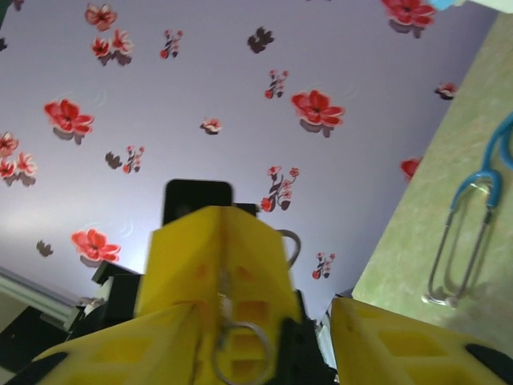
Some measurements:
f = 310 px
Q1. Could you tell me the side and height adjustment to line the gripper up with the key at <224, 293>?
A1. Left 1.1 cm / up 0.9 cm

